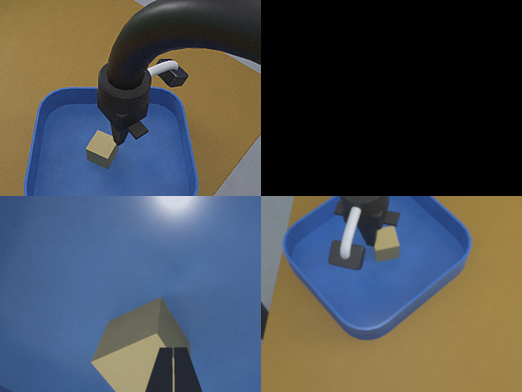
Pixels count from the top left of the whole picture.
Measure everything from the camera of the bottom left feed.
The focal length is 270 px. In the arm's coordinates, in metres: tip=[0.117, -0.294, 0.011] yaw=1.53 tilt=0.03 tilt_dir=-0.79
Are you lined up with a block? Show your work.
Block: pixel (137, 349)
Spot straight below the gripper: (174, 306)
Gap right in the image ≈ -0.021 m
Gap up in the image ≈ -0.004 m
Image right, in the arm's axes = (cos(yaw), sin(yaw)) = (cos(1.53), sin(1.53)) = (0.041, 0.999)
Image up, in the arm's axes = (-sin(yaw), cos(yaw)) = (-0.999, 0.041)
Move = gap right × image right + gap up × image up = -0.021 × (0.041, 0.999) + (-0.004) × (-0.999, 0.041) = (0.003, -0.021) m
Target = tip + move = (0.117, -0.294) + (0.003, -0.021) = (0.120, -0.315) m
Length of the move = √(0.003² + (-0.021)²) = 0.021 m
Lined up (within 0.02 m)? 0.021 ≥ 0.02, so no
